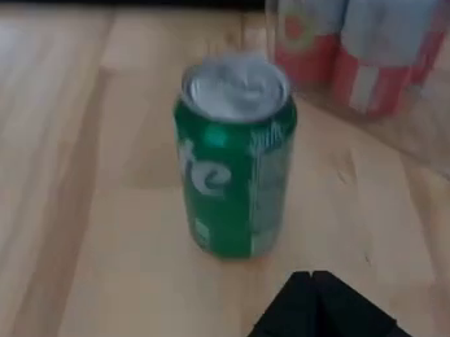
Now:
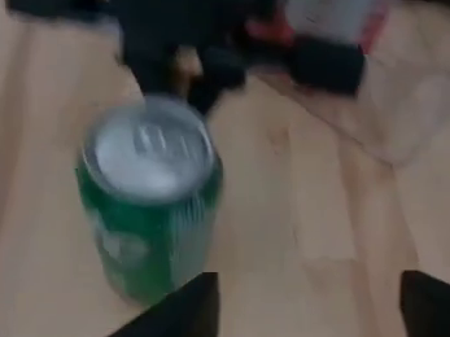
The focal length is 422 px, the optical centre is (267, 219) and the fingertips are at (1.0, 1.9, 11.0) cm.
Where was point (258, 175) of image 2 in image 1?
[324, 201]
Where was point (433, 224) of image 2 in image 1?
out of view
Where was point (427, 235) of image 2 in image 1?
out of view
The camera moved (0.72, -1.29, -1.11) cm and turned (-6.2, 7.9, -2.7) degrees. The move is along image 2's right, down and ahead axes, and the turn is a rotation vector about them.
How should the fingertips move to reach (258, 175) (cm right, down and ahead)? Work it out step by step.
In image 1: (324, 201)
Lens distortion: small
Corrected for the turn = (324, 201) rotated by (6.2, -7.9, 2.7) degrees = (268, 157)
Parallax in y = 157 − 175 = -18 px
Pixels from centre = 157 − 219 = -62 px
Depth = (focal length × move down − pixels from centre × move ahead) / parallax = (422 × (-1.29) − (-62) × (-1.11)) / (-18) = (-544.38 − 68.82) / (-18) = -613.2 / (-18) = 34.1 cm
Right of the camera = (x − centre x) × depth / focal length = (258 − 267) × 34.1 / 422 = -0.7 cm
Down from the camera = (y − centre y) × depth / focal length = (175 − 219) × 34.1 / 422 = -3.6 cm
From the fingertips = (right, down, depth) − fingertips = (-0.7, -3.6, 34.1) − (1.0, 1.9, 11.0) = (-1.7, -5.5, 23.1) cm
Would the fingertips close on that exact spot? no
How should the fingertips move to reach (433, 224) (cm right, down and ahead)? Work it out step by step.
In image 1: out of view, so can't triangulate
Depth by eye ≈ 34.4 cm
Right of the camera = (x − centre x) × depth / focal length = (433 − 267) × 34.4 / 422 = 13.5 cm
Down from the camera = (y − centre y) × depth / focal length = (224 − 219) × 34.4 / 422 = 0.4 cm
From the fingertips = (right, down, depth) − fingertips = (13.5, 0.4, 34.4) − (1.0, 1.9, 11.0) = (12.5, -1.5, 23.4) cm
Would the fingertips close on that exact spot? no
